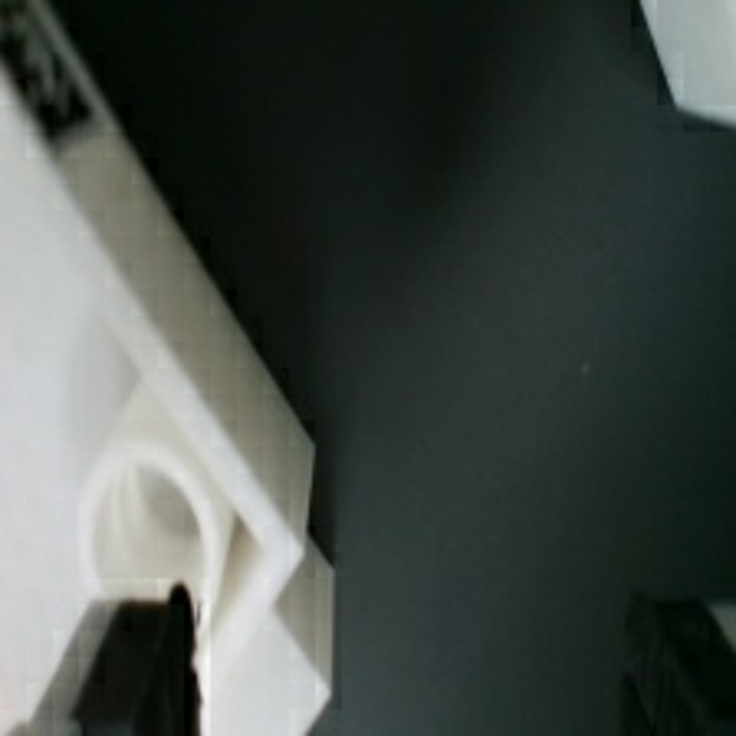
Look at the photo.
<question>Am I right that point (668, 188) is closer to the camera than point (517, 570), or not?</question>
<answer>yep</answer>
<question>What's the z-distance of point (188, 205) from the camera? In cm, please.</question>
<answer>about 13.5cm</answer>
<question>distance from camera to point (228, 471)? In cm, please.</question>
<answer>about 11.4cm</answer>
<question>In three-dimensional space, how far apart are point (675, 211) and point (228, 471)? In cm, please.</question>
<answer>about 12.3cm</answer>
